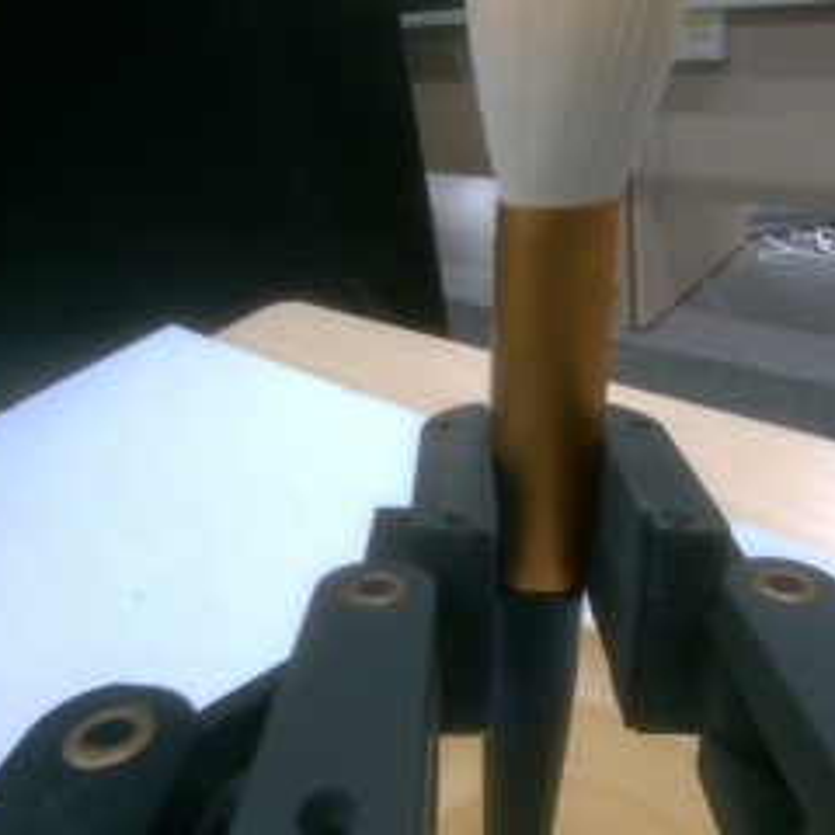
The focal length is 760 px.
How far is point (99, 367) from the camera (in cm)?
51.5
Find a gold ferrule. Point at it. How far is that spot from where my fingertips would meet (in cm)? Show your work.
Where the fingertips would meet: at (524, 475), depth ≈ 11.2 cm
Gold ferrule: at (554, 241), depth ≈ 8.5 cm
Forward = object depth − fingertip depth = 8.5 − 11.2 = -2.7 cm
Right of the fingertips ≈ 0.1 cm
Down from the fingertips ≈ -2.8 cm
Straight-line distance = √(forward² + right² + down²) = √((-2.7)² + 0.1² + (-2.8)²) = 3.9 cm
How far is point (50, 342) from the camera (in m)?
1.008
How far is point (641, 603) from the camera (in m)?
0.077
